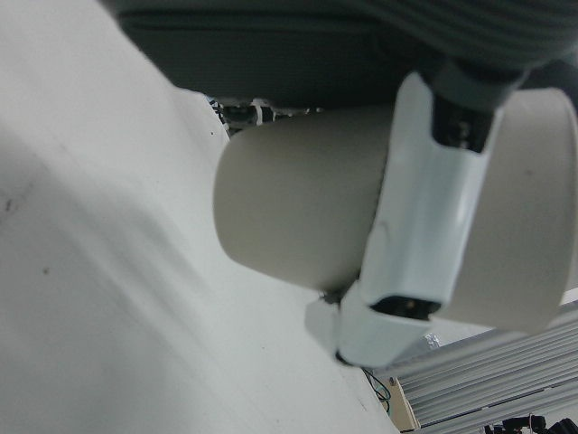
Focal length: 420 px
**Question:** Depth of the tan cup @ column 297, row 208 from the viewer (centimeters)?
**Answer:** 10.9cm

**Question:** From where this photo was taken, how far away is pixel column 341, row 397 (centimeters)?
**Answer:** 65.6cm

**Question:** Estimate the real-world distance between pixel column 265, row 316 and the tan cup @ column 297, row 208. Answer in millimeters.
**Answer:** 370mm

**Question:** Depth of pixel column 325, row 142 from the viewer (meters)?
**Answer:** 0.109m

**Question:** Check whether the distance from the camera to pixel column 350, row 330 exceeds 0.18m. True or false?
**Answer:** false

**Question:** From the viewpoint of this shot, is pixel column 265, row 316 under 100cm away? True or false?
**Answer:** true

